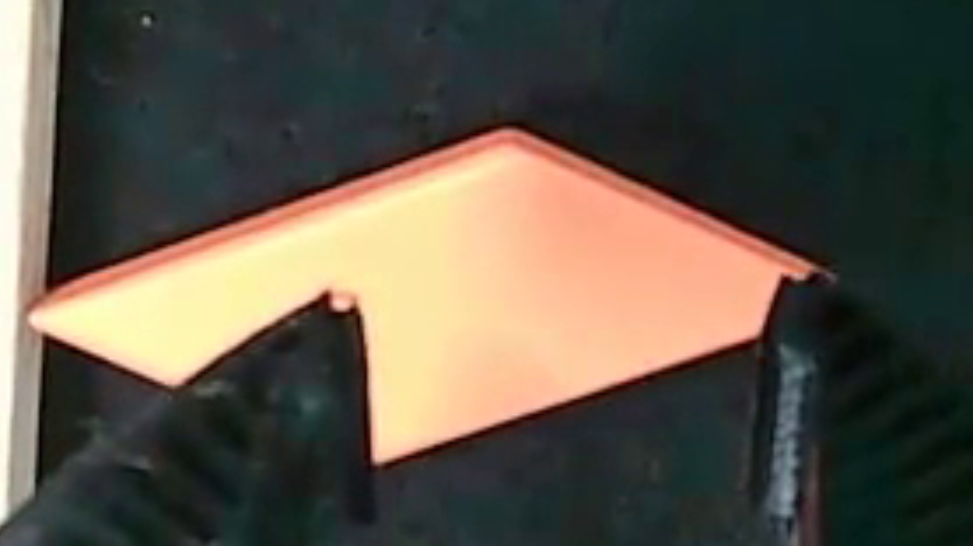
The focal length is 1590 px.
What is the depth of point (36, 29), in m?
0.145
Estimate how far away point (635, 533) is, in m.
0.160
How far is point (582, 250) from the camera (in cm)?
14.5
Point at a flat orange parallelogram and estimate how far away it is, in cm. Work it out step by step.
Location: (474, 239)
Endpoints: (382, 172), (472, 433)
Apparent size = √((472 - 382)² + (433 - 172)²) = 276 px
True size ≈ 2.7 cm
Distance = focal length · true size / apparent size = 1590 · 2.7 / 276 = 15.6 cm
